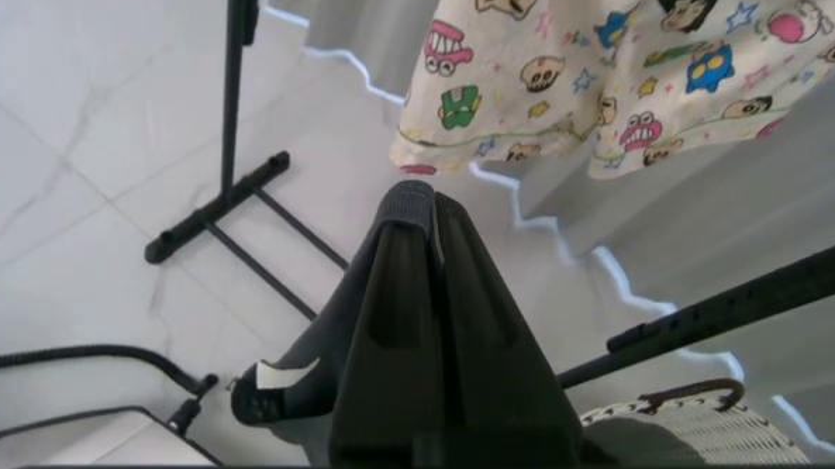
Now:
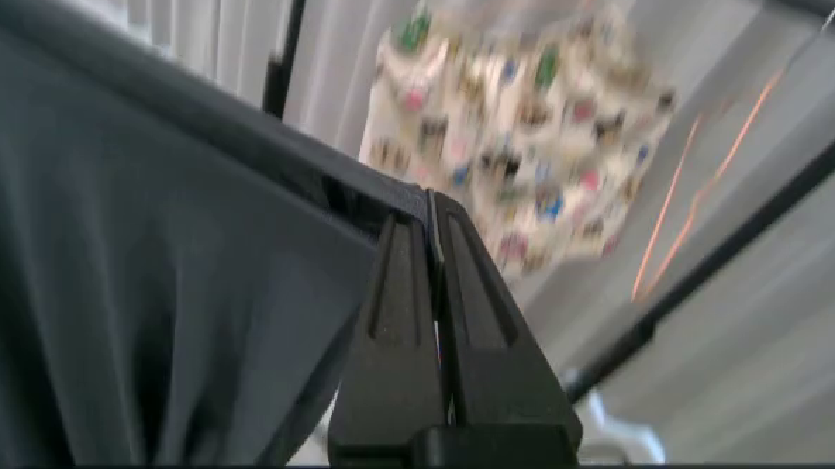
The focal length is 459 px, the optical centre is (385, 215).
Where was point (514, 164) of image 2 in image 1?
[713, 0]
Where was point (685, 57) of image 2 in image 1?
out of view
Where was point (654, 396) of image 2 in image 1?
[692, 274]
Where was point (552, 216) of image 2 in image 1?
[709, 86]
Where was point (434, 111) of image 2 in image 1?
out of view
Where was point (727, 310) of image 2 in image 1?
[812, 186]
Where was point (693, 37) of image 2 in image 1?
out of view
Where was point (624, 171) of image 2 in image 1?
out of view
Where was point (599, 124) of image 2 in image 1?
out of view
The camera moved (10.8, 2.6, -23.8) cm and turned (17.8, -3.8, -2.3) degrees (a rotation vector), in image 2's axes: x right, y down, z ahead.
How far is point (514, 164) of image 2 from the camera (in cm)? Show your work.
Match in image 1: (713, 0)
Lens distortion: small
Without the rotation = (713, 0) rotated by (-17.8, 3.8, 2.3) degrees = (735, 163)
Disparity in x = 735 − 514 = 221 px
Pixels from centre = 735 − 385 = 350 px
Depth = (focal length × move right − pixels from centre × move ahead) / disparity = (459 × 10.8 − 350 × (-23.8)) / 221 = (4957.2 − (-8330)) / 221 = 13287.2 / 221 = 60.1 cm
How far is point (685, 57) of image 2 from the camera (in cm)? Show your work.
Match in image 1: out of view, so can't triangulate
Estimated depth ≈ 93.6 cm
